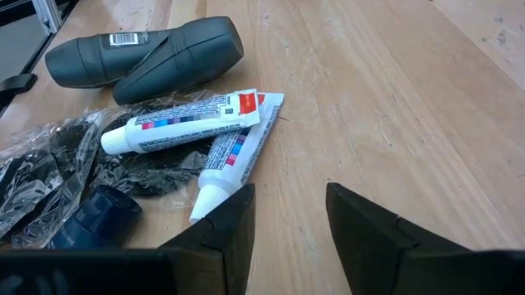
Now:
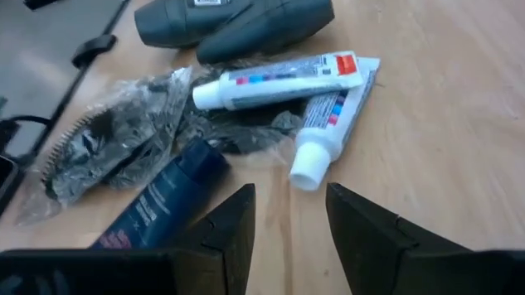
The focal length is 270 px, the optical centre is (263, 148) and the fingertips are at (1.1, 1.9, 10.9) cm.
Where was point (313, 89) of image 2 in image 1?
[215, 129]
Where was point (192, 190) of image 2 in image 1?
[94, 244]
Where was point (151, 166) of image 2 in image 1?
[59, 219]
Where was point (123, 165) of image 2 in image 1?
[26, 222]
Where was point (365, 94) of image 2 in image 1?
[267, 129]
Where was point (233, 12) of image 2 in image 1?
[147, 52]
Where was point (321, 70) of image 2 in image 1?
[224, 109]
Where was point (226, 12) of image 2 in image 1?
[143, 51]
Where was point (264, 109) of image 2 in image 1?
[173, 151]
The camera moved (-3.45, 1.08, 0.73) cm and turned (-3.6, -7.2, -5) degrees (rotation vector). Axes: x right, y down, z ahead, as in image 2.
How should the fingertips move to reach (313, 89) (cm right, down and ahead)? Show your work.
Same point in image 1: (215, 129)
Lens distortion: small
Without the rotation = (215, 129) rotated by (3.6, 7.2, 5) degrees = (252, 110)
Disparity in x = 252 - 313 = -61 px
Pixels from centre = 252 - 263 = -11 px
Depth = (focal length × move right - pixels from centre × move ahead) / disparity = (270 × (-3.45) - (-11) × 0.73) / (-61) = (-931.5 - (-8.03)) / (-61) = -923.47 / (-61) = 15.1 cm
Right of the camera = (x - centre x) × depth / focal length = (313 - 263) × 15.1 / 270 = 2.8 cm
Down from the camera = (y - centre y) × depth / focal length = (89 - 148) × 15.1 / 270 = -3.3 cm
From the fingertips = (right, down, depth) - fingertips = (2.8, -3.3, 15.1) - (1.1, 1.9, 10.9) = (1.7, -5.2, 4.2) cm
If I closed now, would that point be between the fingertips? no
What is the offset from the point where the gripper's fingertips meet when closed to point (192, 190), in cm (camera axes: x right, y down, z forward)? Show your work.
Same point in image 1: (94, 244)
Lens distortion: small
Without the rotation = (94, 244) rotated by (3.6, 7.2, 5) degrees = (134, 207)
Disparity in x = 134 - 192 = -58 px
Pixels from centre = 134 - 263 = -129 px
Depth = (focal length × move right - pixels from centre × move ahead) / disparity = (270 × (-3.45) - (-129) × 0.73) / (-58) = (-931.5 - (-94.17)) / (-58) = -837.33 / (-58) = 14.4 cm
Right of the camera = (x - centre x) × depth / focal length = (192 - 263) × 14.4 / 270 = -3.8 cm
Down from the camera = (y - centre y) × depth / focal length = (190 - 148) × 14.4 / 270 = 2.2 cm
From the fingertips = (right, down, depth) - fingertips = (-3.8, 2.2, 14.4) - (1.1, 1.9, 10.9) = (-4.9, 0.3, 3.5) cm
If I closed now, would that point be between the fingertips? no
